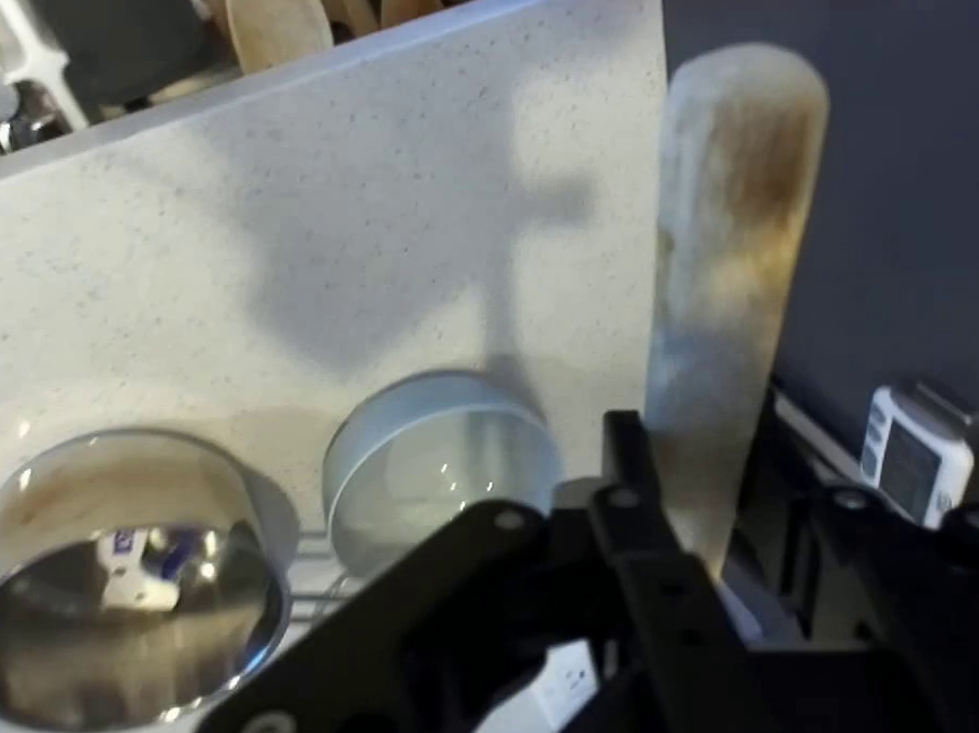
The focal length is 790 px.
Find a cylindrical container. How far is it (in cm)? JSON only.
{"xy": [129, 614], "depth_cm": 50.8}
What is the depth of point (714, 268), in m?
0.13
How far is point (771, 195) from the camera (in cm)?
12.1
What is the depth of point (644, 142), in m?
0.53
